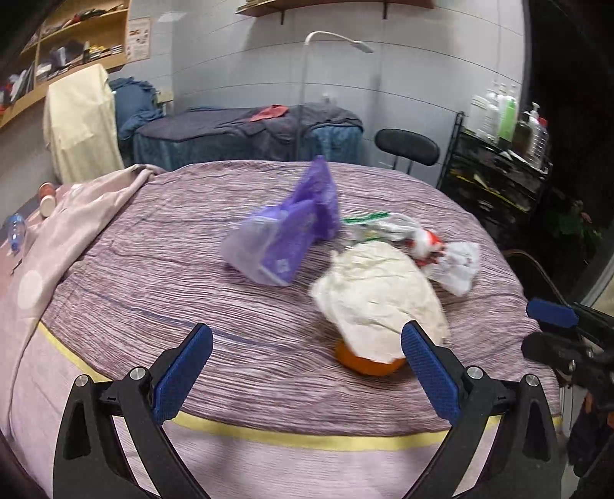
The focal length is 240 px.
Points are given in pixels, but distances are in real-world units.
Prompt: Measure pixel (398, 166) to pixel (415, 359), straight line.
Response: approx. 116.0 cm

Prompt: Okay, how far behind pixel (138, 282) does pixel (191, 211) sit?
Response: approx. 10.7 cm

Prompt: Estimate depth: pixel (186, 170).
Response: approx. 47.5 cm

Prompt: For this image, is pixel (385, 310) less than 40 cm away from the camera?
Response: yes

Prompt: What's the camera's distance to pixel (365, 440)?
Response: approx. 11.2 cm

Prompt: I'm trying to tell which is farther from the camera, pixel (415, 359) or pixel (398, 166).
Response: pixel (398, 166)

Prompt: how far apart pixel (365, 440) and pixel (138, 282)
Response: approx. 27.3 cm

